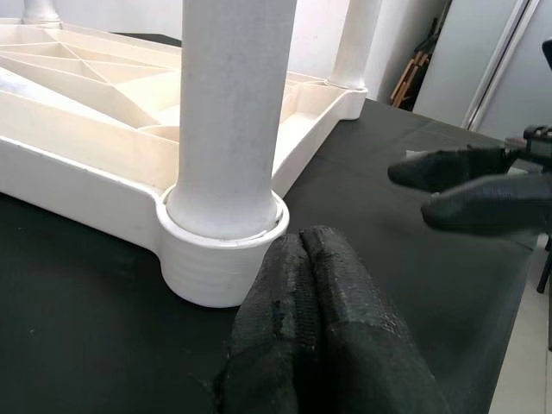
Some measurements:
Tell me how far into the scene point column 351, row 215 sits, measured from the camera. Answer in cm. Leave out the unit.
27.1
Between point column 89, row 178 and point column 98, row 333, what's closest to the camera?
point column 98, row 333
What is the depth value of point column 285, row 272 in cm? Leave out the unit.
7.2
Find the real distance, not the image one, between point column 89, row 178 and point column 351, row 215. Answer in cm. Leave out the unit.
18.1
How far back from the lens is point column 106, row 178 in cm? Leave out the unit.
17.4
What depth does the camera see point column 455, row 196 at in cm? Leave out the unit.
17.4
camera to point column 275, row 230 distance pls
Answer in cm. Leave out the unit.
16.0
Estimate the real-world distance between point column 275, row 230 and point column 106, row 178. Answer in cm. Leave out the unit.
9.0
